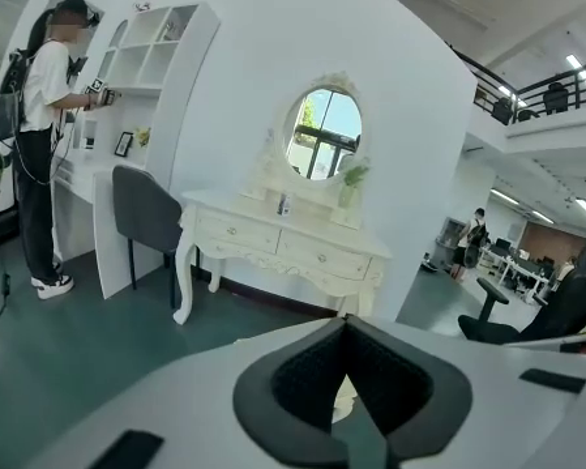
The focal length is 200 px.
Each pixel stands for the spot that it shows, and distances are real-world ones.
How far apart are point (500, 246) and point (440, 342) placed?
6.085 meters

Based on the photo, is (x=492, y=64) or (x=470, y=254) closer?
(x=492, y=64)

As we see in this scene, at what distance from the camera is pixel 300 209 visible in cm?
112.8

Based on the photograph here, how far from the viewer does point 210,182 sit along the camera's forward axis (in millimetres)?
1313

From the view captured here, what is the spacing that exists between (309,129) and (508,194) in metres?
5.533

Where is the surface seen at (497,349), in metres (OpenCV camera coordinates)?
(0.077, 0.049, 0.046)

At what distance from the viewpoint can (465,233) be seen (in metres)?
3.247

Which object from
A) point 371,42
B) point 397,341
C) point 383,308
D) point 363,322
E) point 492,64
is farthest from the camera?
point 492,64

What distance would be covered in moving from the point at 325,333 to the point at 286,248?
2.563 feet

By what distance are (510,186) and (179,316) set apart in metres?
6.465

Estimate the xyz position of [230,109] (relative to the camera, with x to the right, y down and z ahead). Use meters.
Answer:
(-0.436, -0.793, 1.156)

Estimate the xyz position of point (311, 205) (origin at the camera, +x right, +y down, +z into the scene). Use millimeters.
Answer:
(100, -162, 1107)

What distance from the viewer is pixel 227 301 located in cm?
141.3

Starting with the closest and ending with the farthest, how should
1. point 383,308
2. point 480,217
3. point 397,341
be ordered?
1. point 397,341
2. point 383,308
3. point 480,217

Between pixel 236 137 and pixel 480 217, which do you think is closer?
pixel 236 137

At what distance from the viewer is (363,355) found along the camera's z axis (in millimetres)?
86

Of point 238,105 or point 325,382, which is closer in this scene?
point 325,382

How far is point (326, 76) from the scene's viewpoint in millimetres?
946

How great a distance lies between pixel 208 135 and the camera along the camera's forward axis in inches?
48.54

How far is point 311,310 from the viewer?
1.450 metres

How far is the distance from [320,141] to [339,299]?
108.9 centimetres

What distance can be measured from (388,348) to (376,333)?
1.4 cm

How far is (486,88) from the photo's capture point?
1.843m
